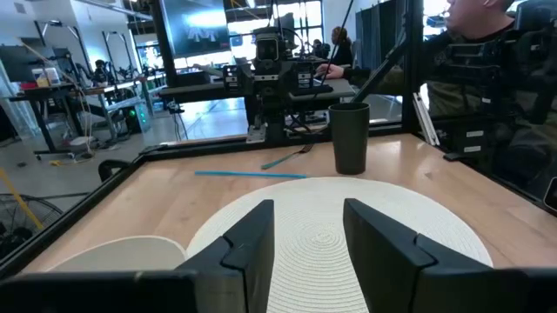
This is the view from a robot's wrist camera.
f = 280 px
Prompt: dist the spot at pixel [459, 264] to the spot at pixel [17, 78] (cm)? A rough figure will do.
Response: 502

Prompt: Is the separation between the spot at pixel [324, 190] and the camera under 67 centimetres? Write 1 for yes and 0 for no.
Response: 1

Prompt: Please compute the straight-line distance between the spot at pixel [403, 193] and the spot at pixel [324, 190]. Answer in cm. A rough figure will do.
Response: 13

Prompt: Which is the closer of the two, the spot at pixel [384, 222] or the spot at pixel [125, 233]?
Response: spot at pixel [384, 222]

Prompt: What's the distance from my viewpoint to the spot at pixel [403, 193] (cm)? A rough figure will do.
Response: 45

